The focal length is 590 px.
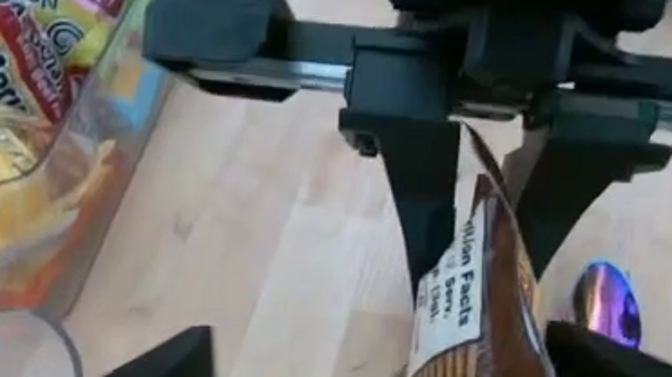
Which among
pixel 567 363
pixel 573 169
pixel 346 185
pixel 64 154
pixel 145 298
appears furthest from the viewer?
pixel 346 185

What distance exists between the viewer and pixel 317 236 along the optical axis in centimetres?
30.9

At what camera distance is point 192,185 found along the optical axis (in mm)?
326

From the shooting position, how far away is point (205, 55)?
0.466 ft

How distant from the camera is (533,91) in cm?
14.0

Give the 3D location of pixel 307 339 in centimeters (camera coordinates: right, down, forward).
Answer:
(-1.4, 7.3, 27.7)

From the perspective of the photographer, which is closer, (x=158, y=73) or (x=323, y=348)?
(x=323, y=348)

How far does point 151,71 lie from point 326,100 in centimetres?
10.4

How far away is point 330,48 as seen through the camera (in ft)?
0.51

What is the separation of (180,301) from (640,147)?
0.722 feet

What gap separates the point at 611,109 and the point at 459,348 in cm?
7.7

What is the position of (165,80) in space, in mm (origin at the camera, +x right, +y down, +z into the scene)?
(-103, -64, 356)

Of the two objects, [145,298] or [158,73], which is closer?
[145,298]

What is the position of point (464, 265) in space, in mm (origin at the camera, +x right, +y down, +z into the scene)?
(22, 14, 102)

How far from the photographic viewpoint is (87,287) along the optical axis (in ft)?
0.95

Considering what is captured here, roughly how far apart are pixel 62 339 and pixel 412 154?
213 mm

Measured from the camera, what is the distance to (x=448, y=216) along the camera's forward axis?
15.5cm

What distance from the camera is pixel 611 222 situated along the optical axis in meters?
0.32

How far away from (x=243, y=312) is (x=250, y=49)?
17.2 cm

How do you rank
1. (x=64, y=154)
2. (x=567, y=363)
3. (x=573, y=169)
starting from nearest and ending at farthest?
1. (x=567, y=363)
2. (x=573, y=169)
3. (x=64, y=154)

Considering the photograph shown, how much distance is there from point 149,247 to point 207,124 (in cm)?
8.6

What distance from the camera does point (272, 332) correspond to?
27.9cm

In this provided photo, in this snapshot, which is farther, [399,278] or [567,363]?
[399,278]
